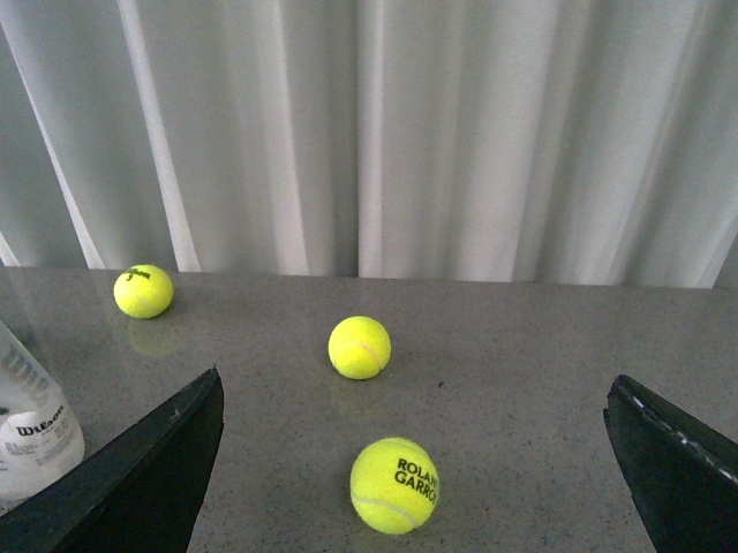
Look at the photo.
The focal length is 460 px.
> Find a white curtain and give the pixel. (Use "NOT_FOUND" if it's out of view.)
column 403, row 127
> Find a can. Give the pixel, then the depth in millimeters. (Use "NOT_FOUND" if it's out of view.)
column 28, row 421, 342 millimeters
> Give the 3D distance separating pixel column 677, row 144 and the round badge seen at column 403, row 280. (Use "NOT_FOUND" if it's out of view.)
NOT_FOUND
> Tell me the distance from the camera to pixel column 273, row 506.
about 373 millimeters
